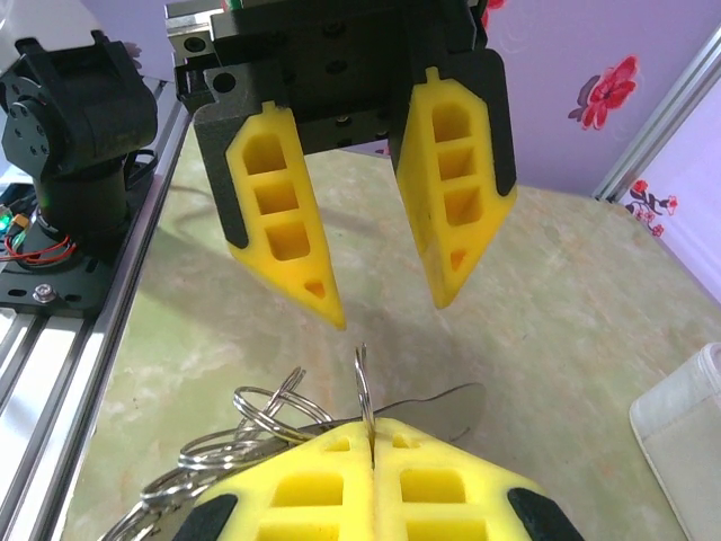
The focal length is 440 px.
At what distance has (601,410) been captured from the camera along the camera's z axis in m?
0.395

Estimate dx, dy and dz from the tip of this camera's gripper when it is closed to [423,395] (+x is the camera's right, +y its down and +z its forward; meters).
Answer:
(0.046, 0.063, 0.261)

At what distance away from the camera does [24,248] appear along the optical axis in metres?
0.334

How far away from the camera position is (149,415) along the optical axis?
0.922ft

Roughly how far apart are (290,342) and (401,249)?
0.600ft

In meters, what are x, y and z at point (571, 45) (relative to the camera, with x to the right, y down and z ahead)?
(0.304, -0.330, 0.635)

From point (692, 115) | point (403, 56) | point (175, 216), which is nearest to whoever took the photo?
point (403, 56)

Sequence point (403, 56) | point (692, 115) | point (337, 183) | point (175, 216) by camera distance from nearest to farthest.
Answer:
point (403, 56) < point (175, 216) < point (337, 183) < point (692, 115)

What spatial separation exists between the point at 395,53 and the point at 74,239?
0.324 meters

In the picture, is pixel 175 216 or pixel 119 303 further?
pixel 175 216

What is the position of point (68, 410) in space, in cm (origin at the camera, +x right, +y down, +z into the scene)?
(-18.4, 8.7, 27.1)

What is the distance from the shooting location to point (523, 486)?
6.4 centimetres

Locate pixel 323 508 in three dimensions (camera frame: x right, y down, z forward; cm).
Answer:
(-0.5, 3.3, 6.0)

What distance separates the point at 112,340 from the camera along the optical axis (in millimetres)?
316

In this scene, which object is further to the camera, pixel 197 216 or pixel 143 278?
pixel 197 216

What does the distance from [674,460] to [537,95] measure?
0.544 metres

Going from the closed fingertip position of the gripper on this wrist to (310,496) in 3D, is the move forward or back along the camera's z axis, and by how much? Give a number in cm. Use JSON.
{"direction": "back", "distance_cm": 2.0}

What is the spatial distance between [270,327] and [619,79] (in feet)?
2.199

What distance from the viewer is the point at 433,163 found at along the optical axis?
0.402 ft

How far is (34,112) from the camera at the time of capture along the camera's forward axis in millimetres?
264

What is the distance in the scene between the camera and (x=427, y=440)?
0.265 ft

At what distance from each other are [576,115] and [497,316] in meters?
0.455

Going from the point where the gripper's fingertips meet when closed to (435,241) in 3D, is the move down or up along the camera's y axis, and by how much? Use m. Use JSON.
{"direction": "up", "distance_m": 0.045}

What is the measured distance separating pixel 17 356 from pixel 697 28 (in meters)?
0.901

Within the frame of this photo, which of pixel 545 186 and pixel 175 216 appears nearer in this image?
pixel 175 216

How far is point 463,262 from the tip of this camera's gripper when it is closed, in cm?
5.9

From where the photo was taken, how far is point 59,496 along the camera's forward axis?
0.239 metres
